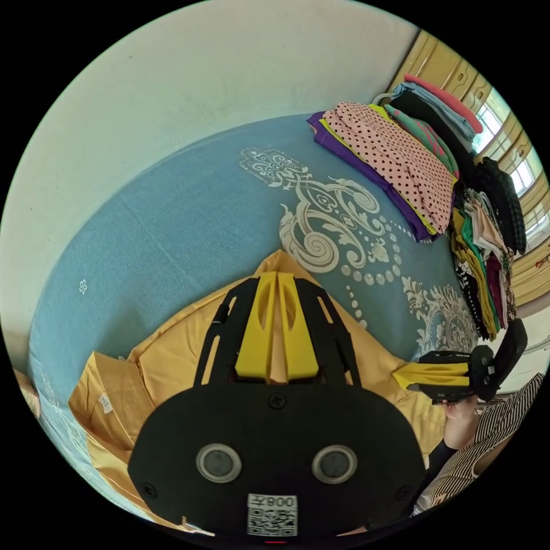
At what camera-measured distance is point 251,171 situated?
0.251 metres

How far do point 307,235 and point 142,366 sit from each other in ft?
0.934

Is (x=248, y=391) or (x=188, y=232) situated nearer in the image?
(x=248, y=391)

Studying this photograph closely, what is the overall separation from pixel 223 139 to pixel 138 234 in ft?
0.913

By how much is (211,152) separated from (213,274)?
0.879ft

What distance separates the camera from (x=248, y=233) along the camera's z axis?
21.7 centimetres

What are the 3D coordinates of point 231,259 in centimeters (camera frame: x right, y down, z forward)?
(-5.8, -2.6, 20.3)

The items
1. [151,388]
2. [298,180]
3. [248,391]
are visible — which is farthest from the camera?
[298,180]

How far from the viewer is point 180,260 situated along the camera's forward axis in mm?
190

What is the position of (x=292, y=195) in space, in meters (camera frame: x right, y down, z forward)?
(0.027, -0.142, 0.249)

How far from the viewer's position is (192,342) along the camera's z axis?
160mm

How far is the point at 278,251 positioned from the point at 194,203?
0.152 meters

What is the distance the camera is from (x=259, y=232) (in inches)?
8.67

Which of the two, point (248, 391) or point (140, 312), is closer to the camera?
point (248, 391)

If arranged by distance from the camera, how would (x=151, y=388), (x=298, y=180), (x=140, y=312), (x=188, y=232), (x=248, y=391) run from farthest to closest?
(x=298, y=180) → (x=188, y=232) → (x=140, y=312) → (x=151, y=388) → (x=248, y=391)

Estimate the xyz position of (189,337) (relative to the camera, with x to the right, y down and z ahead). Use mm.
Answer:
(-99, 65, 161)

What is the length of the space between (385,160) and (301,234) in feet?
0.919

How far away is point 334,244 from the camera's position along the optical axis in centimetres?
23.9

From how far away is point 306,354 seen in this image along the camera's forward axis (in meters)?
0.068

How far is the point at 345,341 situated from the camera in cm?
7.4

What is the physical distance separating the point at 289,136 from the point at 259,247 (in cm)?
34.0

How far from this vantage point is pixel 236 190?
23.3 cm

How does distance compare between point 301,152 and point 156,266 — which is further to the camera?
point 301,152
